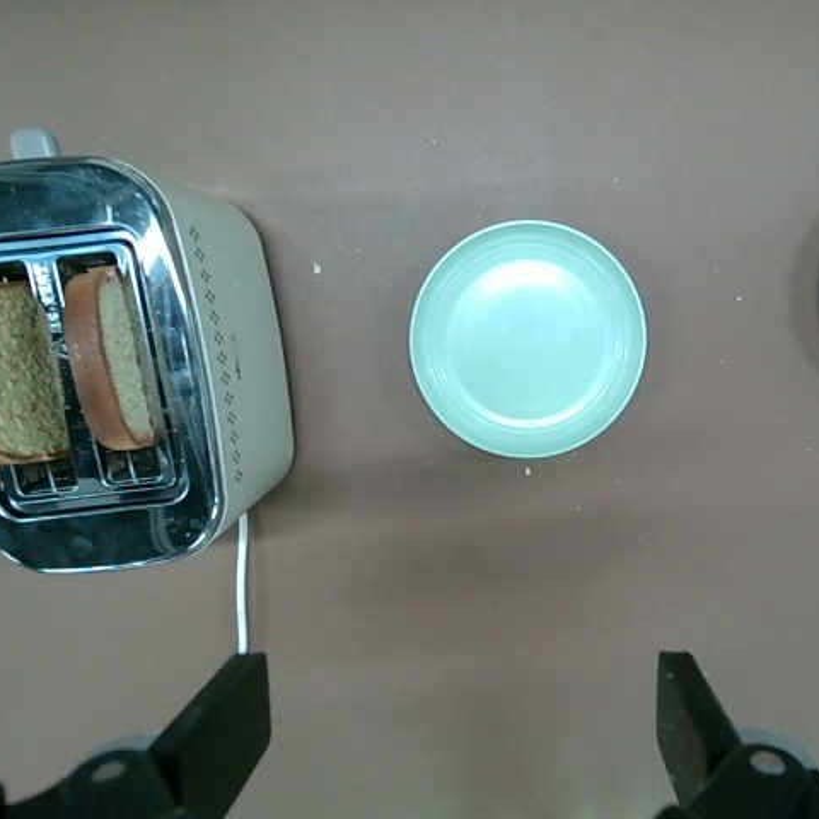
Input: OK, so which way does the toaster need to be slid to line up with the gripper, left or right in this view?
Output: Right
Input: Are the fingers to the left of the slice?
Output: No
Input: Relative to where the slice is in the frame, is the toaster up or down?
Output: Up
